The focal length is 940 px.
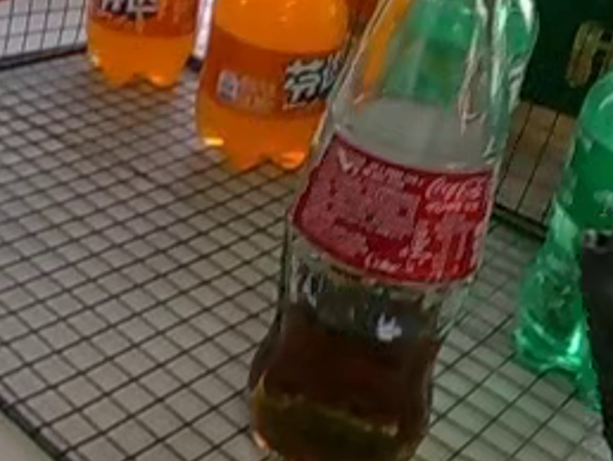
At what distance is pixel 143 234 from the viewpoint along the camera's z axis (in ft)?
1.235

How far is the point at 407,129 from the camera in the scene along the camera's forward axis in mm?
239

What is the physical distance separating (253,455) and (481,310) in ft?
0.445

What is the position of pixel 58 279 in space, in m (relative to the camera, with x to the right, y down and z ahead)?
(-0.091, 0.018, 0.337)

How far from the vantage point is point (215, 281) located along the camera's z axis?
0.360 m

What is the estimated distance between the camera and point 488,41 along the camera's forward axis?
0.239 meters

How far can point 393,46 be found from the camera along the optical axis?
237 millimetres

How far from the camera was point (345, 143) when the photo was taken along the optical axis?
24.4cm

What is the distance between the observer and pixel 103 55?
485 mm

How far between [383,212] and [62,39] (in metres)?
0.338

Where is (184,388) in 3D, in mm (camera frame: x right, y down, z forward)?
(-40, 51, 306)

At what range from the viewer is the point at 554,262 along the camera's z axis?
341 millimetres

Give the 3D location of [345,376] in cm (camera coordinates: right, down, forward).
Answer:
(1.0, 4.0, 26.8)

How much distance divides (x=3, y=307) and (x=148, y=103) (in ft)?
0.624

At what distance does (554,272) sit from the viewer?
0.343 meters

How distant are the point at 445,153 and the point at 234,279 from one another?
144 millimetres
